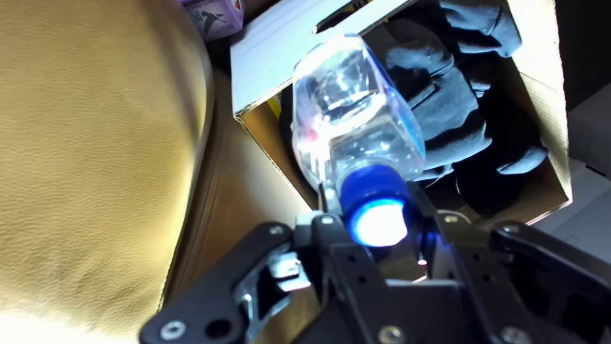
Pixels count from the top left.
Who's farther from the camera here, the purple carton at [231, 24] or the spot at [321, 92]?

the purple carton at [231, 24]

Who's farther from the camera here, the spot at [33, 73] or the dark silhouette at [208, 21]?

the dark silhouette at [208, 21]

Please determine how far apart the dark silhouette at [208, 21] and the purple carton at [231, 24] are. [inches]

1.2 inches

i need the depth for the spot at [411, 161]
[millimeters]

176 millimeters

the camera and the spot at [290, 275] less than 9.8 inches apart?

yes

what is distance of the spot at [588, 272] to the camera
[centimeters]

9.9 centimeters

